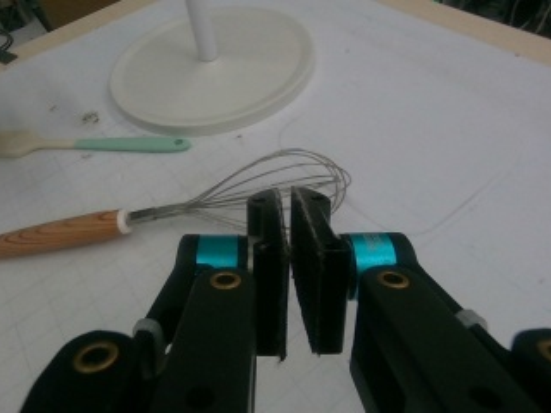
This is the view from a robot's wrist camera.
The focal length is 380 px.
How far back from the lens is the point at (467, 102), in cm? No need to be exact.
32 cm.
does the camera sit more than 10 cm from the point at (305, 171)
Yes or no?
Yes.
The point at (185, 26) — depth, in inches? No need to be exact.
17 in.
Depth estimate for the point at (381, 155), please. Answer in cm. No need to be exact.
29 cm.
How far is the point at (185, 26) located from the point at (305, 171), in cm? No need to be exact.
26 cm.
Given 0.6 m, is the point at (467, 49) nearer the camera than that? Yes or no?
Yes.
